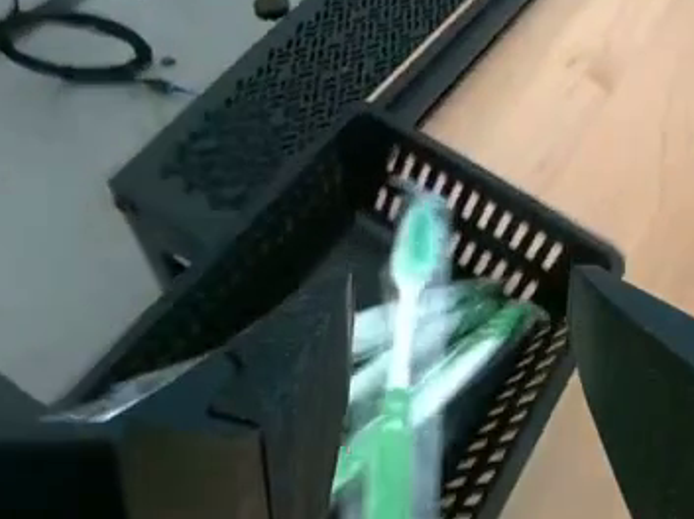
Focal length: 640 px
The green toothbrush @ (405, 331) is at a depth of 8in.
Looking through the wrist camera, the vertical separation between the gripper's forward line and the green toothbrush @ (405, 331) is 2in down.
